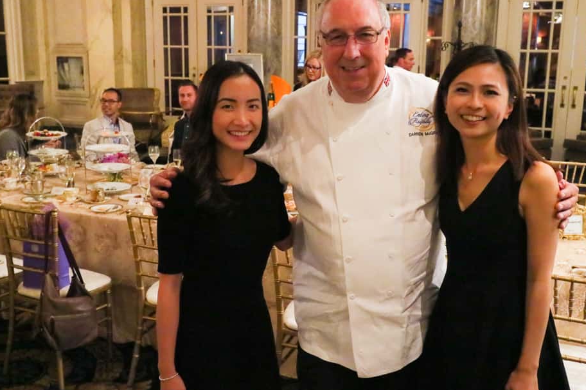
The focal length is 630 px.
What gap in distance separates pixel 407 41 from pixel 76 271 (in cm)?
678

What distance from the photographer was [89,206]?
3397 millimetres

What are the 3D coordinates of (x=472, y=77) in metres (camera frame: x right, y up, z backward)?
(0.43, 0.28, -1.50)

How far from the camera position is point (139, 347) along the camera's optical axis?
2994 mm

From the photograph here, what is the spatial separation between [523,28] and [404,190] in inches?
292

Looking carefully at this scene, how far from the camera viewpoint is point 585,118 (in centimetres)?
819

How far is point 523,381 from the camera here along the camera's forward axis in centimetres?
157

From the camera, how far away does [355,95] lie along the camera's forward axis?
166 centimetres

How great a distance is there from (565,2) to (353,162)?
7490mm

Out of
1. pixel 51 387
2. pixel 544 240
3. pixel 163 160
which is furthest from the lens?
pixel 163 160

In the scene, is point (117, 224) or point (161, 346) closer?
point (161, 346)

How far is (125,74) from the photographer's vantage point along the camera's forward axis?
9641 millimetres

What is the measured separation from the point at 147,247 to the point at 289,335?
0.78 meters

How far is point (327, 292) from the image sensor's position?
168 cm

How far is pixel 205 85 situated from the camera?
1.59 m

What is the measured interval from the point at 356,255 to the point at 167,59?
8826 mm

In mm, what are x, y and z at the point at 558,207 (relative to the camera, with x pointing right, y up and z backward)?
(616, -29, -1458)

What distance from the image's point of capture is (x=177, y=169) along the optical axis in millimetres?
1623

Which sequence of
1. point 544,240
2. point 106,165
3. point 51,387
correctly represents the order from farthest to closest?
1. point 106,165
2. point 51,387
3. point 544,240

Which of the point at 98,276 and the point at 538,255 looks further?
the point at 98,276

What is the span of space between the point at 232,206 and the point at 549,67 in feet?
25.1

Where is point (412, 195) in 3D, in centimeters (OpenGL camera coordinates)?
(31, 0, -163)

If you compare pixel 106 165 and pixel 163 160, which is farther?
pixel 163 160
